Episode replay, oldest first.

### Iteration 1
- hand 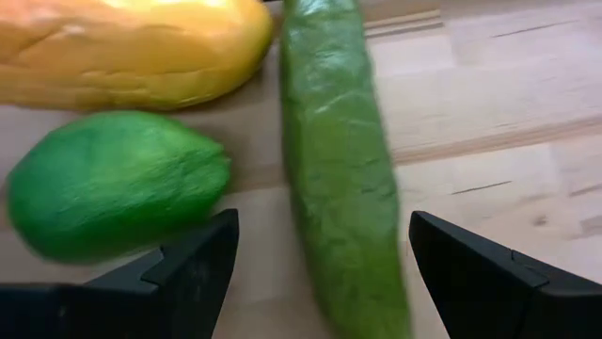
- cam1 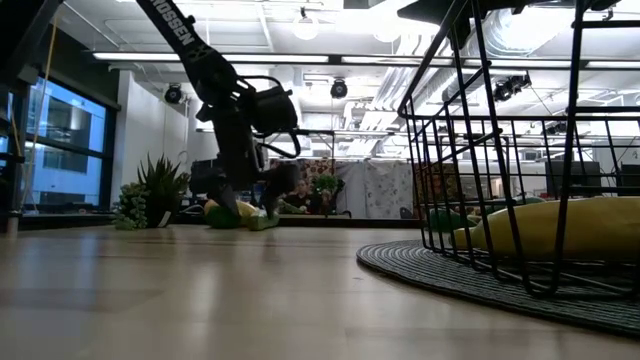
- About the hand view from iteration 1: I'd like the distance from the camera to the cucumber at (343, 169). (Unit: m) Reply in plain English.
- Relative to the camera, the cucumber at (343, 169) sits at a depth of 0.100m.
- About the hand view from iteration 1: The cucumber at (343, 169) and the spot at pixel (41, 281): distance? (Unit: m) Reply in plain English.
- The distance separating the cucumber at (343, 169) and the spot at pixel (41, 281) is roughly 0.123m.

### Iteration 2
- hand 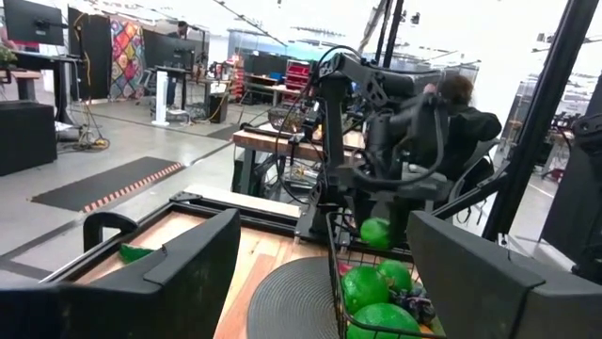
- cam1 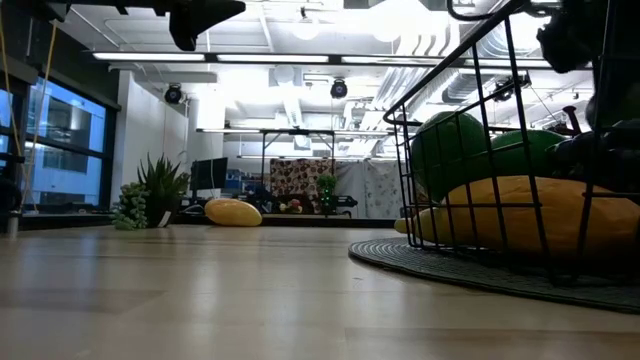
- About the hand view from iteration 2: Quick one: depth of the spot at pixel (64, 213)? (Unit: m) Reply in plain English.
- The distance between the lens and the spot at pixel (64, 213) is 2.242m.
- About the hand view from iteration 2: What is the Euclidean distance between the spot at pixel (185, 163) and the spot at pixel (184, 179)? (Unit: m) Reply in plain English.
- The distance from the spot at pixel (185, 163) to the spot at pixel (184, 179) is 0.531m.
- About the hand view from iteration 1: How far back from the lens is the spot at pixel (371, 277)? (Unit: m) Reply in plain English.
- From where the picture was taken, the spot at pixel (371, 277) is about 0.097m away.
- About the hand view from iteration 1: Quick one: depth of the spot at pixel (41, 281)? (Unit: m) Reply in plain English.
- The depth at the spot at pixel (41, 281) is 0.116m.
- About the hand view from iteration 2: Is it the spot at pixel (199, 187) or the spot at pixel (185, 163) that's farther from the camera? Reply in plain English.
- As for the spot at pixel (199, 187) and the spot at pixel (185, 163), the farther away is the spot at pixel (185, 163).
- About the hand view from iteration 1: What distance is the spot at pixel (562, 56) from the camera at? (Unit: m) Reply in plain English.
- The photo places the spot at pixel (562, 56) at a depth of 0.152m.
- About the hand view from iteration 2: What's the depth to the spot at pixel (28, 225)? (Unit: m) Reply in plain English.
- The camera sees the spot at pixel (28, 225) at a depth of 2.034m.
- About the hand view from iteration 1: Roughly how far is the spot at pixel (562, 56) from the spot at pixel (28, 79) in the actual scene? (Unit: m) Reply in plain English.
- The direct distance between the spot at pixel (562, 56) and the spot at pixel (28, 79) works out to 0.231m.
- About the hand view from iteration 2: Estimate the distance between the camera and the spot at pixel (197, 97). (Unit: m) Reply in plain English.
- The photo places the spot at pixel (197, 97) at a depth of 5.840m.
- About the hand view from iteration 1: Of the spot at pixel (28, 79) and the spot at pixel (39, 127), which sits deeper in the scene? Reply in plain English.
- From the camera's viewpoint, the farther of the spot at pixel (28, 79) and the spot at pixel (39, 127) is the spot at pixel (39, 127).
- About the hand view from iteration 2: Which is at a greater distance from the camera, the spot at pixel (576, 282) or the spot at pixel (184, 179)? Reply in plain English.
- Comparing the spot at pixel (576, 282) with the spot at pixel (184, 179), the object at greater depth is the spot at pixel (184, 179).
